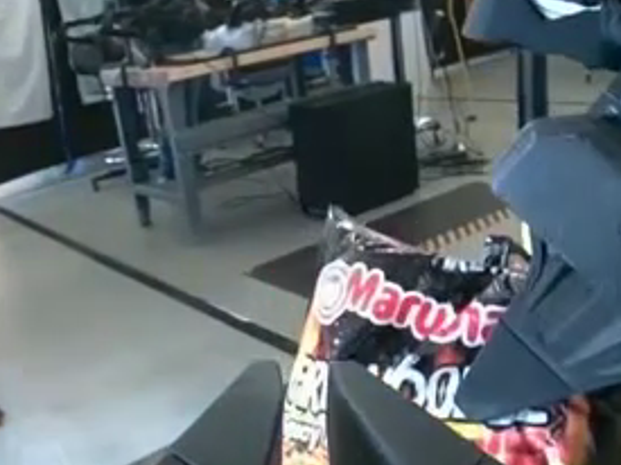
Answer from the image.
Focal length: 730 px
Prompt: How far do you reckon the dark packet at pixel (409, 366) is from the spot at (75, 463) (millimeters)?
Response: Estimated: 1965 millimeters.

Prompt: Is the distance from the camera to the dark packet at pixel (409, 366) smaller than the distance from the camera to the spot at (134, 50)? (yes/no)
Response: Yes

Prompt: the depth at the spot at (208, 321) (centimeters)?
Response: About 273.8 centimeters from the camera.

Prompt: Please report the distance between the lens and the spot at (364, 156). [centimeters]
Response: 363.7 centimeters or so.

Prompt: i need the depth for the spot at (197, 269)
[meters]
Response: It's roughly 3.241 meters from the lens.

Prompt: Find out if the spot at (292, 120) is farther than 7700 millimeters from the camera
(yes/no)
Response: No

